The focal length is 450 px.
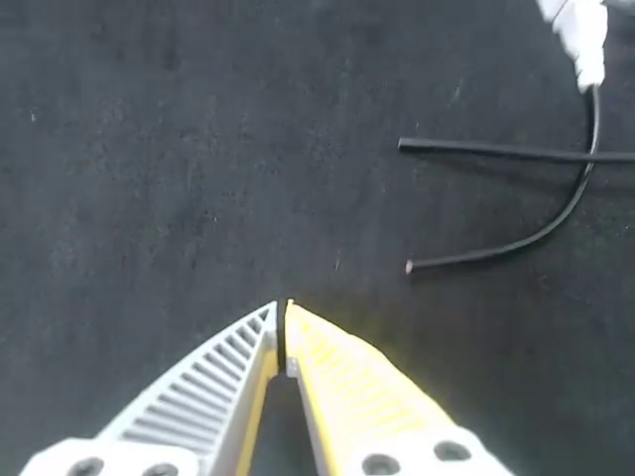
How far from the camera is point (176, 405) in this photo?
88 millimetres

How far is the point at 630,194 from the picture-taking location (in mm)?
178

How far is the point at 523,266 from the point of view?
6.51 inches

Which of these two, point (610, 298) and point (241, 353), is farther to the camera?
point (610, 298)

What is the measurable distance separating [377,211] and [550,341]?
0.075 meters

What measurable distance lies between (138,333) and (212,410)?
0.226ft

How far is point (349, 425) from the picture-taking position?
83 mm

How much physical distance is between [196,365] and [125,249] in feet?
0.224

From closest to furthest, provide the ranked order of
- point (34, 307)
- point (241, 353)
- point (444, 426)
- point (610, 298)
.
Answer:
point (444, 426), point (241, 353), point (34, 307), point (610, 298)

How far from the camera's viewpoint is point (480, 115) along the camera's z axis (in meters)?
0.181

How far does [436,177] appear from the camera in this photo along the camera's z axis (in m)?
0.171

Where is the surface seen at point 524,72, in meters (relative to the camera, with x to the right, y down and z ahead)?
(0.091, -0.066, 0.189)

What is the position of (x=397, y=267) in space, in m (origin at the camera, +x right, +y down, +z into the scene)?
(0.032, 0.013, 0.160)

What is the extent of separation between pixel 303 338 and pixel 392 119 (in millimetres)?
101

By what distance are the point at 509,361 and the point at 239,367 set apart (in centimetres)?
10.1

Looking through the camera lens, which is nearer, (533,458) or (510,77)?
(533,458)

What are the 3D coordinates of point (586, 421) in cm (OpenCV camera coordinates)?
(9.5, 6.4, 15.2)

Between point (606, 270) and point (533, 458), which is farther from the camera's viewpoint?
point (606, 270)

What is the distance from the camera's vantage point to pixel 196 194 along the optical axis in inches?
6.28

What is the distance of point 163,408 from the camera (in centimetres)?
8.6

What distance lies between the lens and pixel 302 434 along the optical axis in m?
0.140

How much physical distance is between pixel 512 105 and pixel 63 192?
0.174 metres

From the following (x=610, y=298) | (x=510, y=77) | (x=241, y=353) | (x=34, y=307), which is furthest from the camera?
(x=510, y=77)
